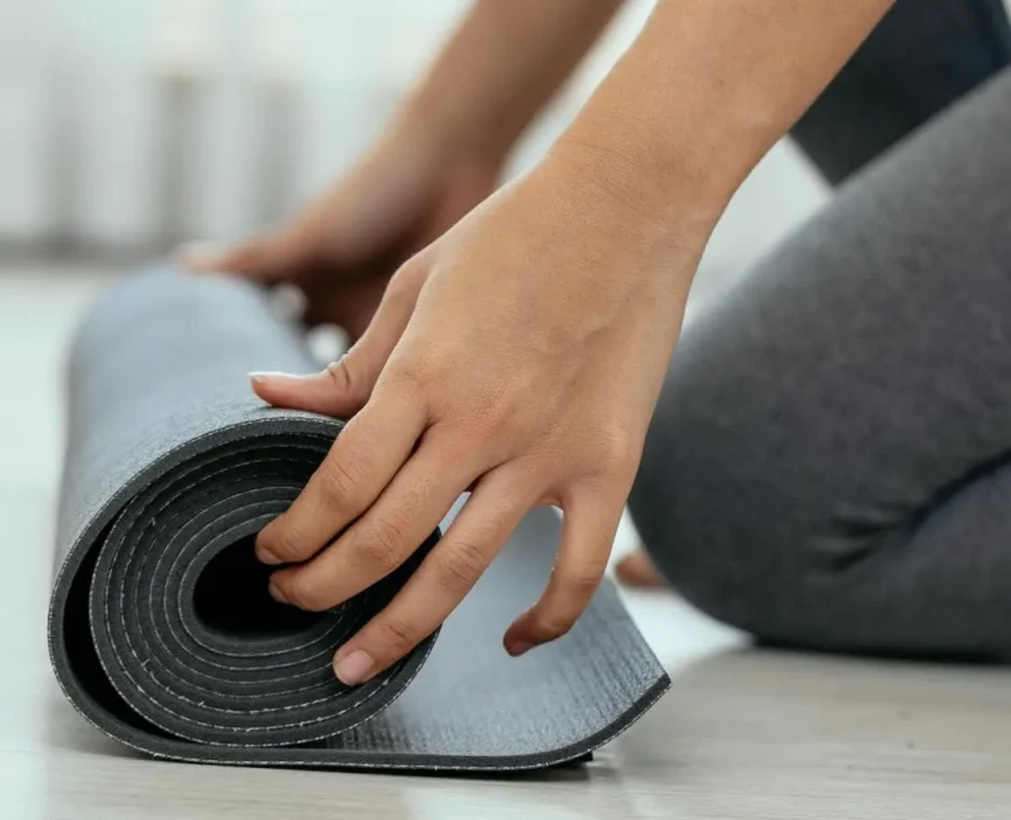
> What is the distance between the camera and the gray yoga mat seen at (208, 586), in inches? Number only.
26.5
